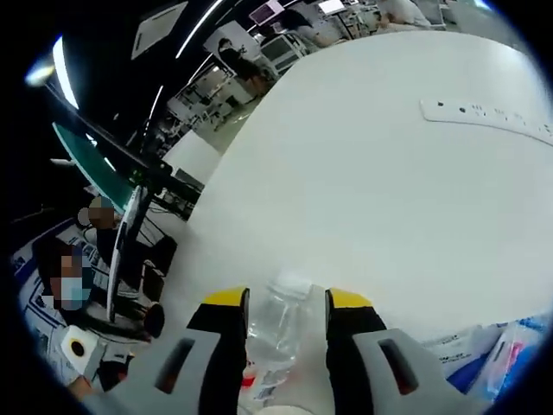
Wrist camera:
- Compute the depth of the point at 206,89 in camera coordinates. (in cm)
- roughly 392.0cm
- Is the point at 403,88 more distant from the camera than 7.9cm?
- yes
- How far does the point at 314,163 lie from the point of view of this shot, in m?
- roughly 0.229m
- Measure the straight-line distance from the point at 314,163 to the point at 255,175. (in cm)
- roughly 11.6cm
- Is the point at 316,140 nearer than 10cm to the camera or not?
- no
